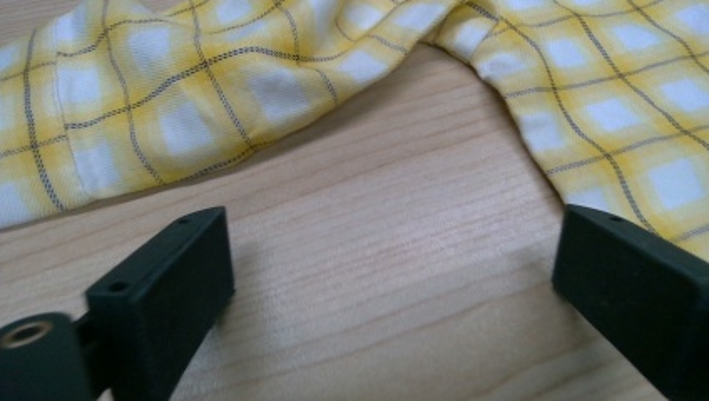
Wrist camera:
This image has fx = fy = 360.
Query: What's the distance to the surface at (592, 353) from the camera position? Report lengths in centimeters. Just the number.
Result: 9.1
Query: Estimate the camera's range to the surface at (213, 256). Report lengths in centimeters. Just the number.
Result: 7.8
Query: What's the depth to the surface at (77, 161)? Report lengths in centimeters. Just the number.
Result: 10.7
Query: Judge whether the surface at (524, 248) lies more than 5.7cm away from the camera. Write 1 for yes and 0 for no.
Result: 1
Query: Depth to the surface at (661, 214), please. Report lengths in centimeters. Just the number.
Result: 10.8
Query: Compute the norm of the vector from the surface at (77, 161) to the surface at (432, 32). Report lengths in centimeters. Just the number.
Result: 12.6
